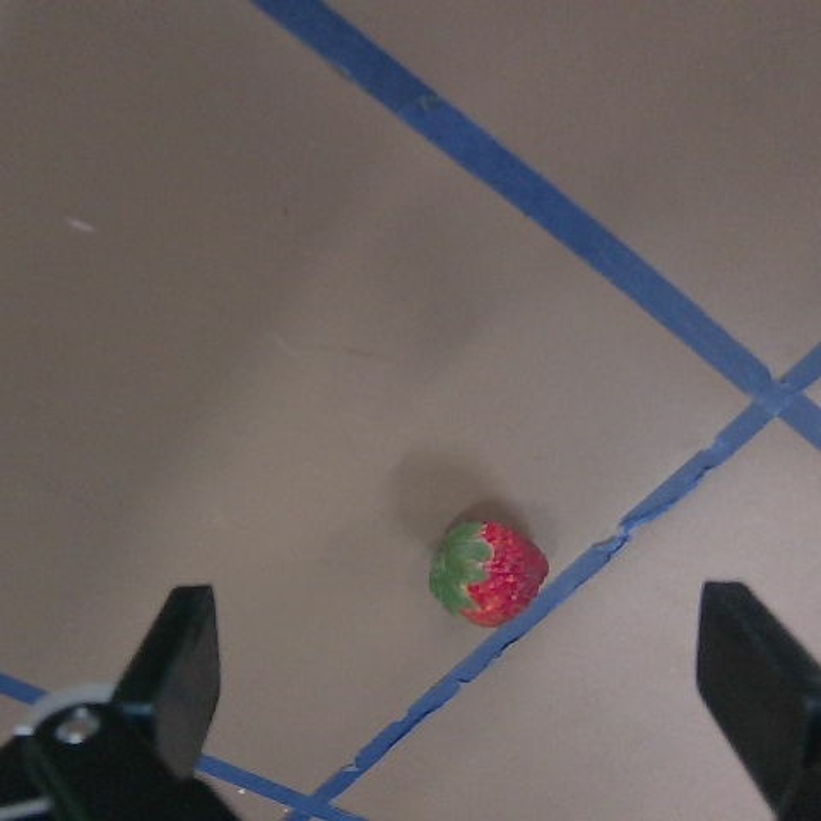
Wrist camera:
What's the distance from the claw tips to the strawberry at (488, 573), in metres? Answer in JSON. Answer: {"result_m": 0.075}
